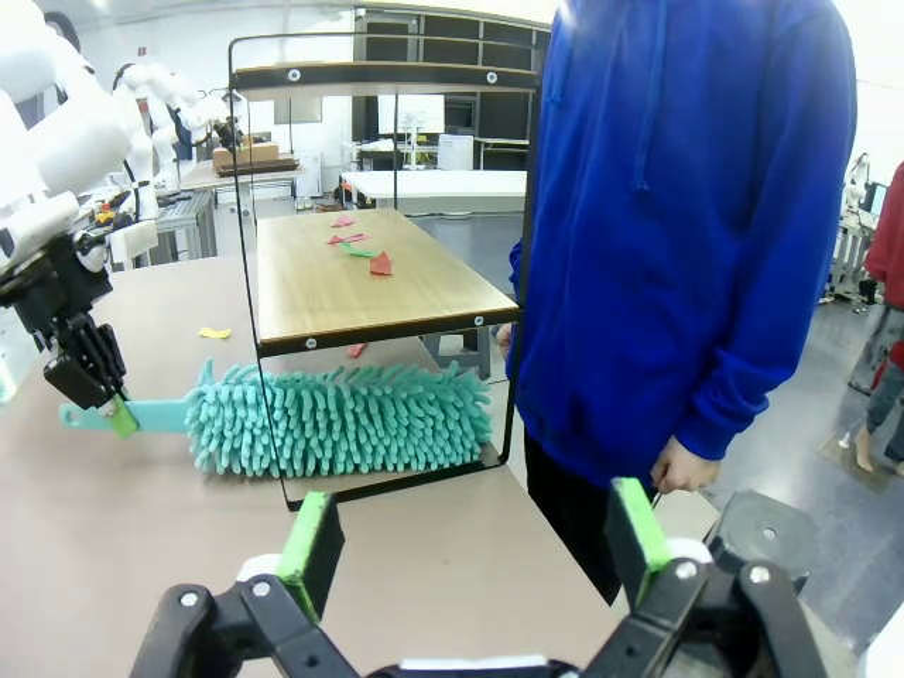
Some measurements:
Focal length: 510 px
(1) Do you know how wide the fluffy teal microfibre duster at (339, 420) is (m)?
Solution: 0.100m
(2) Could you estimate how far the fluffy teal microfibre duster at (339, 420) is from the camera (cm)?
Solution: 44.4cm
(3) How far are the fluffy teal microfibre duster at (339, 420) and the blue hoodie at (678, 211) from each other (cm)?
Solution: 34.2cm
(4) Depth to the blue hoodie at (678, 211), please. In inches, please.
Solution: 14.9in
